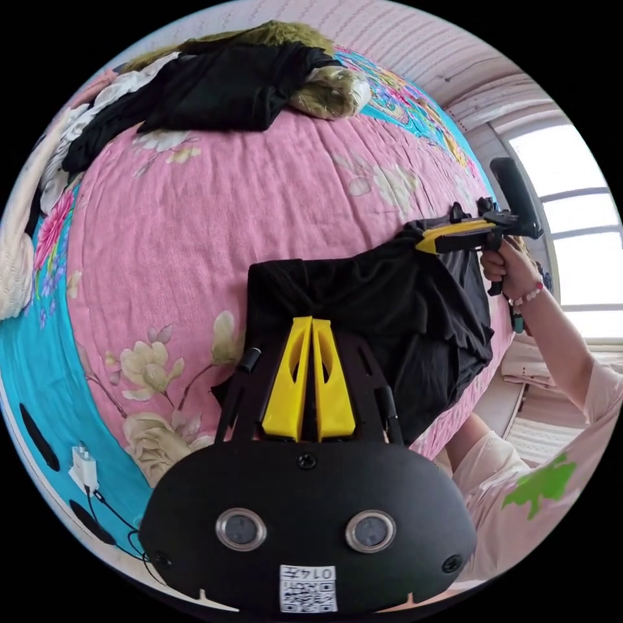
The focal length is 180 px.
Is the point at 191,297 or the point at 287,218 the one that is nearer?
the point at 191,297

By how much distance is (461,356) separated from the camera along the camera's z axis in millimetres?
342

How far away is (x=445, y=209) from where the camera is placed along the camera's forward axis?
0.381 meters

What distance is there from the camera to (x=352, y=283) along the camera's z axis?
0.719ft

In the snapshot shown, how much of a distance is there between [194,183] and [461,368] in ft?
1.992

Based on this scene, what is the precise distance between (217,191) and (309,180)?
130 millimetres

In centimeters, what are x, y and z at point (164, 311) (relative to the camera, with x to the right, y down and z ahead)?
(-16.1, -0.6, 15.7)

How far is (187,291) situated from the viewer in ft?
0.548

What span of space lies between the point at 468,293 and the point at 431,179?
1.144 feet

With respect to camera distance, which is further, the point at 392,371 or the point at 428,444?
the point at 428,444

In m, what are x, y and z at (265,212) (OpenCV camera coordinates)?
(-0.060, -0.131, 0.200)

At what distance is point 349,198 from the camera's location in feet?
0.811

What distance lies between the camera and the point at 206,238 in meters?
0.173

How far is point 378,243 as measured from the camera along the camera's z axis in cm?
26.7

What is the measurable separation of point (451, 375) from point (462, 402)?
0.789ft

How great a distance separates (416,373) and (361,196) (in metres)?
0.304

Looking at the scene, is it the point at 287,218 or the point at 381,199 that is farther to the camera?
the point at 381,199

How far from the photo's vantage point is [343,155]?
24.9 cm

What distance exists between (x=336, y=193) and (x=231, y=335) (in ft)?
0.812

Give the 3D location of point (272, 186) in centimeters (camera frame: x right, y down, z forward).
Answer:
(-5.5, -17.5, 20.3)

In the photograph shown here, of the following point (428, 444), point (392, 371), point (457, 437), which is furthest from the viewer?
point (457, 437)

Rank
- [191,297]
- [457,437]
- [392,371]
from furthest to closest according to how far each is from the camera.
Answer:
1. [457,437]
2. [392,371]
3. [191,297]

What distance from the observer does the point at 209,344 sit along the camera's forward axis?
0.178m
